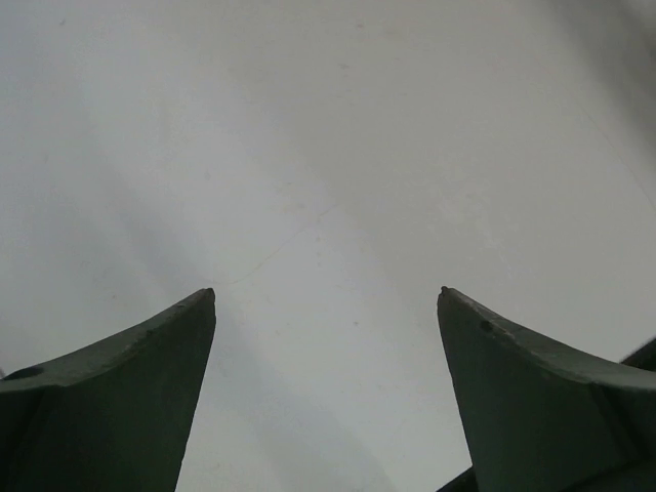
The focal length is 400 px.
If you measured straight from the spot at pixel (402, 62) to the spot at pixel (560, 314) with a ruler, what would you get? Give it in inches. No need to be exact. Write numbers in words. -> Thirteen inches
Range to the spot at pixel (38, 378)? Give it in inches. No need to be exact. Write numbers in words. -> Three inches
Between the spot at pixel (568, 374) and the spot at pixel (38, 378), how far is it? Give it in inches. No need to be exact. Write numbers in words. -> Four inches
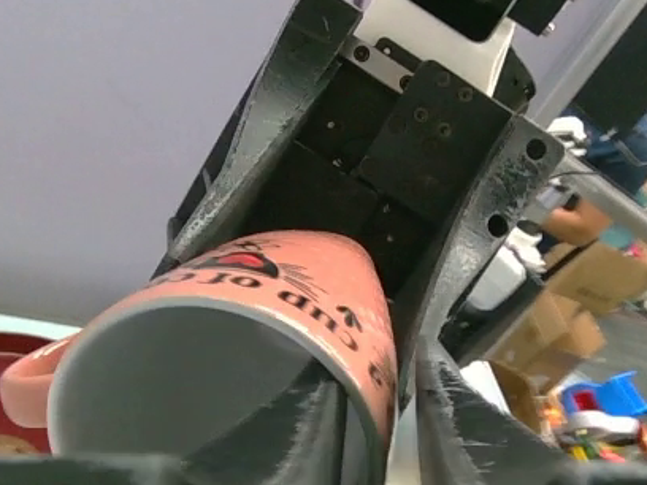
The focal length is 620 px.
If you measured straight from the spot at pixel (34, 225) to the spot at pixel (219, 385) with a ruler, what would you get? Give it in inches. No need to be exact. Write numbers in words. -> Twenty-seven inches
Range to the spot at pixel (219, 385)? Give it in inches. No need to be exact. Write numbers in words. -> Six inches
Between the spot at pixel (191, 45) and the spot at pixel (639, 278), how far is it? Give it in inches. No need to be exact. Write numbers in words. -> One hundred four inches
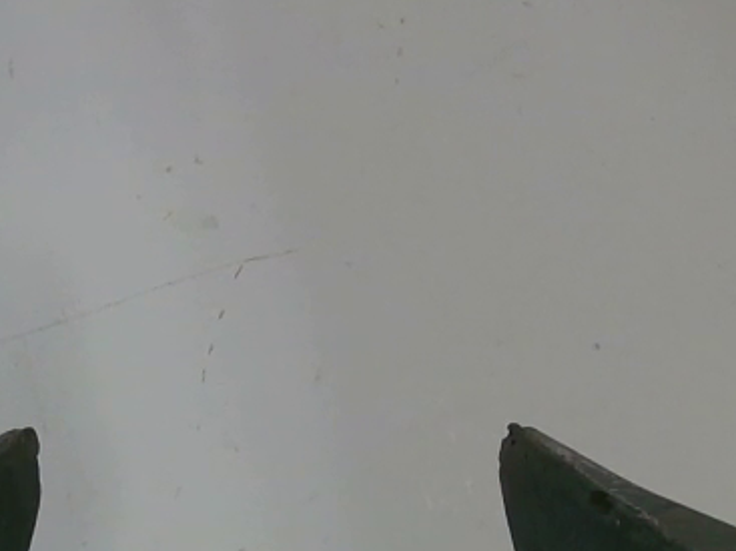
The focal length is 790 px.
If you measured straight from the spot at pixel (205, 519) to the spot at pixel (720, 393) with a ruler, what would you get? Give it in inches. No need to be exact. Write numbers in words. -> Nine inches
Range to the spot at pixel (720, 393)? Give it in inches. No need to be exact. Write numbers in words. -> Fifteen inches
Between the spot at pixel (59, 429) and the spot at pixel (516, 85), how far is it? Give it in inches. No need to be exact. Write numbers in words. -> Ten inches
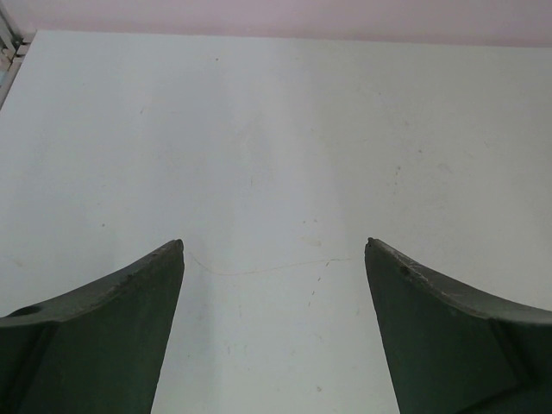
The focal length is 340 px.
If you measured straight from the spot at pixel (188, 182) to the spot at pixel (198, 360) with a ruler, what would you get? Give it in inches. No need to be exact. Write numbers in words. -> Seven inches
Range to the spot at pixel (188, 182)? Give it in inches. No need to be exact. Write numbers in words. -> Fifteen inches
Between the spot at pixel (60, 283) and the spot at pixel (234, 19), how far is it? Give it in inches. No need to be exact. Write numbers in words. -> Eighteen inches
